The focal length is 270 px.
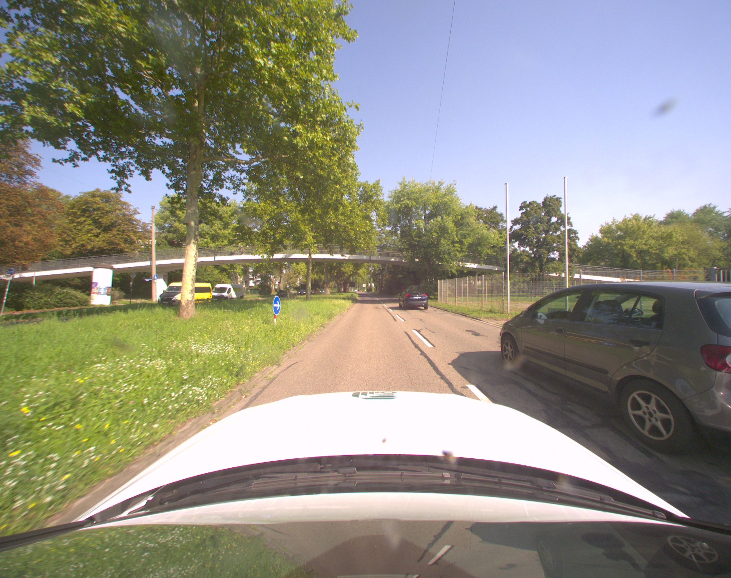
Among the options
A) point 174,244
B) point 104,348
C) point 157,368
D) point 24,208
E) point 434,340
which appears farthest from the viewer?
point 174,244

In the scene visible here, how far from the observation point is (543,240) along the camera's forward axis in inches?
1358

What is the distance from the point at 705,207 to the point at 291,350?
99634 millimetres

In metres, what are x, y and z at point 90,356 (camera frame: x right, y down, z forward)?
(-4.17, 1.00, 4.07)

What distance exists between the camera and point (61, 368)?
328cm

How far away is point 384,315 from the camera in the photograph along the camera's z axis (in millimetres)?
16714

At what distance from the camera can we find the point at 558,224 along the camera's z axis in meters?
30.8

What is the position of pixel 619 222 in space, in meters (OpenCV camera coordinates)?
(35.71, -9.23, 39.32)

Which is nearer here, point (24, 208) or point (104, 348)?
point (104, 348)

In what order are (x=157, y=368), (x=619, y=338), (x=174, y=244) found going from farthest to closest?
(x=174, y=244) → (x=157, y=368) → (x=619, y=338)

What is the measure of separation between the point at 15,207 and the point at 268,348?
27.0m

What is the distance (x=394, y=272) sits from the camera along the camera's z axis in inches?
2075

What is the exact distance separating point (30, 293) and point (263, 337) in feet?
88.6

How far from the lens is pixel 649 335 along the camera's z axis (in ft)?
8.57

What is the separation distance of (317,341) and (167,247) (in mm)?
44471

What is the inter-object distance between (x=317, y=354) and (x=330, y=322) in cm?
639

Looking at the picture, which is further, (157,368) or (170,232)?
(170,232)

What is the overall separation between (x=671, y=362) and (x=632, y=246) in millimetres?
49227

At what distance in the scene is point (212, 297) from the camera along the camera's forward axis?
728 inches

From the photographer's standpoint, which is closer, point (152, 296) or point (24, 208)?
point (24, 208)

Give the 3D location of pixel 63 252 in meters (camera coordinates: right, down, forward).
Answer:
(-40.44, -4.47, 35.96)

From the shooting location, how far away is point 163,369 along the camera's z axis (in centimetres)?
394

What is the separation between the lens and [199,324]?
8136mm
